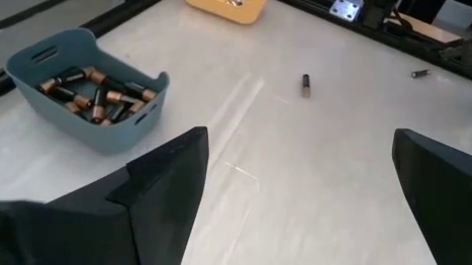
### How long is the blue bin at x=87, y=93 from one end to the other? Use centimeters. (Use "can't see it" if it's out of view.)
around 16.5 cm

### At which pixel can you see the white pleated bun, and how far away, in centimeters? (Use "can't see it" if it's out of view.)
can't see it

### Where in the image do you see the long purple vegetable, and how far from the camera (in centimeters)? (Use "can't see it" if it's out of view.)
can't see it

